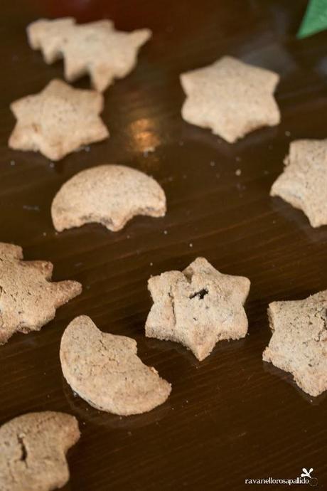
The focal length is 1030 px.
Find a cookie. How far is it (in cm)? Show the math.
Position in the image: (88, 48)
Opposite edges: (28, 36), (136, 57)
Apparent size = √((136 - 28)² + (57 - 36)²) = 110 px
True size ≈ 5.8 cm
Depth = focal length × true size / apparent size = 1030 × 5.8 / 110 = 54.3 cm
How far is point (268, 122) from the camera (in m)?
0.522
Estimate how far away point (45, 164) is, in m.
0.508
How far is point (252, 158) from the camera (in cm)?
51.2
